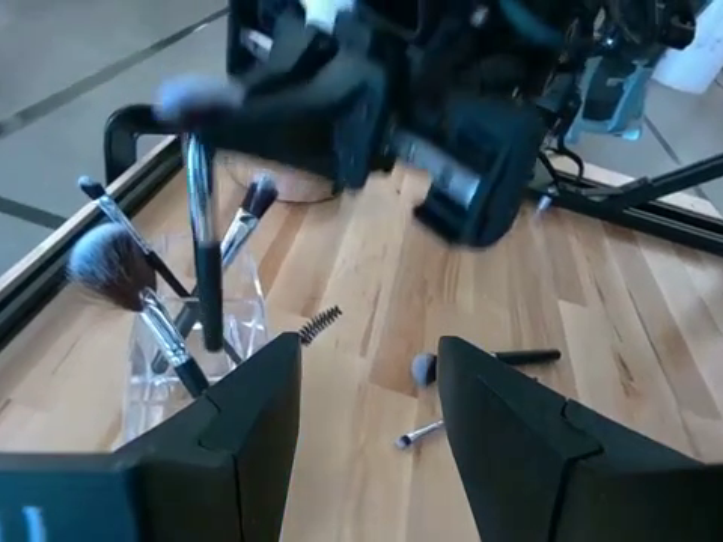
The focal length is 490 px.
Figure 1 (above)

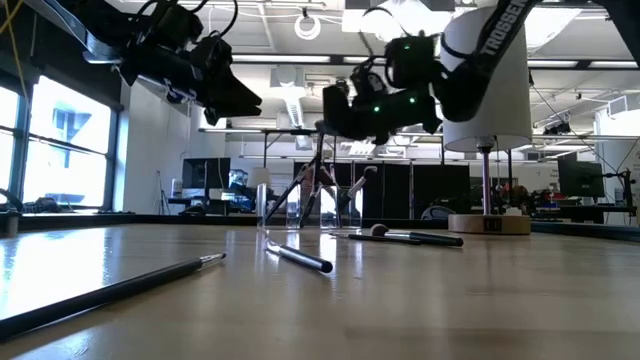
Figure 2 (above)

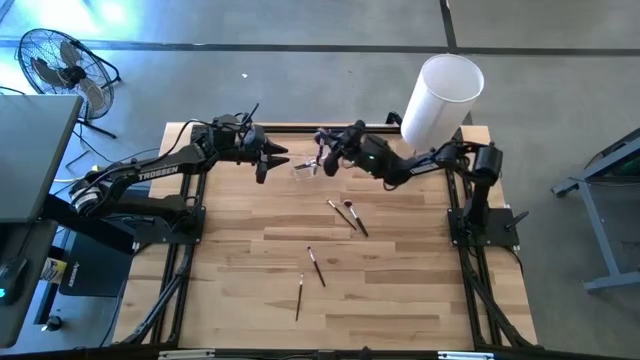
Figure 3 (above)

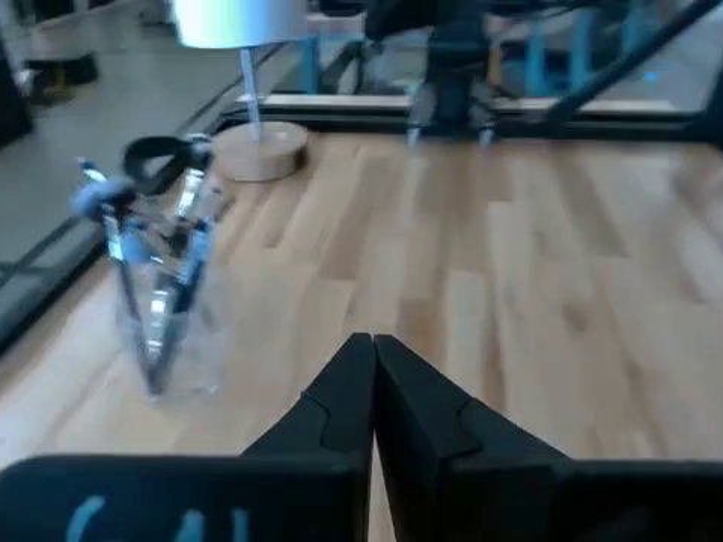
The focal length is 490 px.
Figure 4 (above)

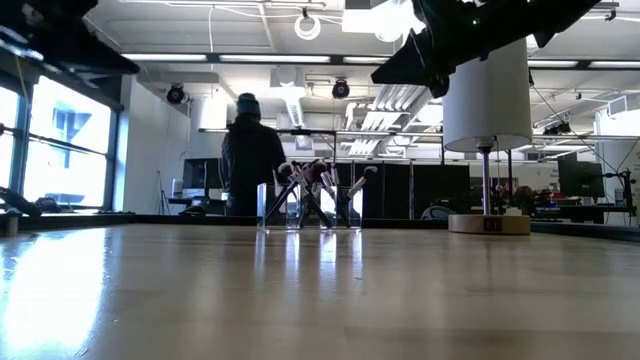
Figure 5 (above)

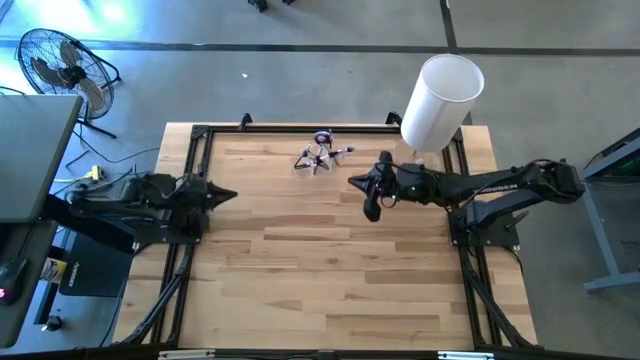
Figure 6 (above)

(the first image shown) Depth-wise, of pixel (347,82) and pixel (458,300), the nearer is pixel (347,82).
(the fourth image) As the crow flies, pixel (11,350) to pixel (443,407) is 472 millimetres.
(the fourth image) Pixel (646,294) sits 458 millimetres from the camera.
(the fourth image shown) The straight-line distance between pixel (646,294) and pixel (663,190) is 223 millimetres.
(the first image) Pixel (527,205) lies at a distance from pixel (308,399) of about 436 millimetres.
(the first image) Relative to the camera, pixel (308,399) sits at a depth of 340 millimetres.
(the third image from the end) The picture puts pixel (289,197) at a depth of 624 millimetres.
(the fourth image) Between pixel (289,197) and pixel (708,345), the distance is 458 millimetres.
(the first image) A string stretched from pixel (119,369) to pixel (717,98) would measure 5461 millimetres.
